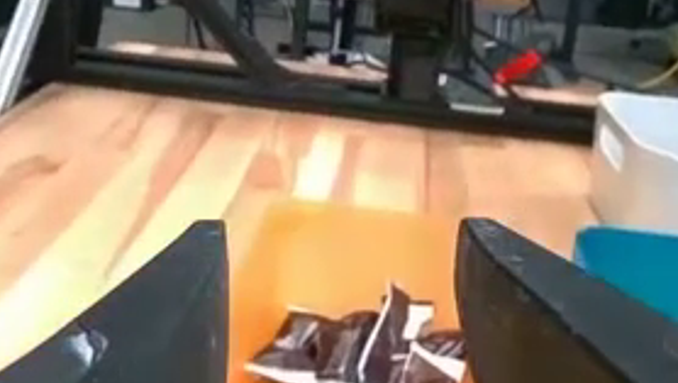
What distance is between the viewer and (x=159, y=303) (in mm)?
77

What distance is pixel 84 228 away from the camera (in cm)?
50.4

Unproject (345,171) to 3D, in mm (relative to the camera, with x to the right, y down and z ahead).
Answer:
(4, -17, 632)

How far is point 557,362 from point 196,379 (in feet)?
0.116

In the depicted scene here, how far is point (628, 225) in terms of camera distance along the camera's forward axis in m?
0.549

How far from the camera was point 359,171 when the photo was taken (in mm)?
635

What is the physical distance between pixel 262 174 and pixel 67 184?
0.145 metres

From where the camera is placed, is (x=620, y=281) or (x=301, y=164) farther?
(x=301, y=164)

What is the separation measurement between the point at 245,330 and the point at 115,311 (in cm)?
30.7

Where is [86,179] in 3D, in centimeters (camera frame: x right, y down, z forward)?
(-18.5, -0.9, 57.1)

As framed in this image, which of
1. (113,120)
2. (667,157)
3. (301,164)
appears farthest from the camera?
(113,120)

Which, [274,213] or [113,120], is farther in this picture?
[113,120]

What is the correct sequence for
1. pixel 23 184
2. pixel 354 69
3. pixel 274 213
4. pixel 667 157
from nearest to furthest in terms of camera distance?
pixel 274 213 → pixel 667 157 → pixel 23 184 → pixel 354 69

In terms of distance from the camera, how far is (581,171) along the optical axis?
2.239 ft

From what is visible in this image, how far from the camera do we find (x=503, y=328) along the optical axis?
9.3 cm

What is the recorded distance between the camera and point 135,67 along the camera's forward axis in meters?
0.810

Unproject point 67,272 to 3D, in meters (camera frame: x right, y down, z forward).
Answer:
(-0.157, 0.046, 0.452)

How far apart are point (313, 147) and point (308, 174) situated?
2.25 inches

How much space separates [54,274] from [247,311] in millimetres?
139

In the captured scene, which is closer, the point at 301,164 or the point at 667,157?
the point at 667,157

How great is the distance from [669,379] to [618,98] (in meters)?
0.586

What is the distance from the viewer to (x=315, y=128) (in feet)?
2.358

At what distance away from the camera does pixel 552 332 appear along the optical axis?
0.081 metres
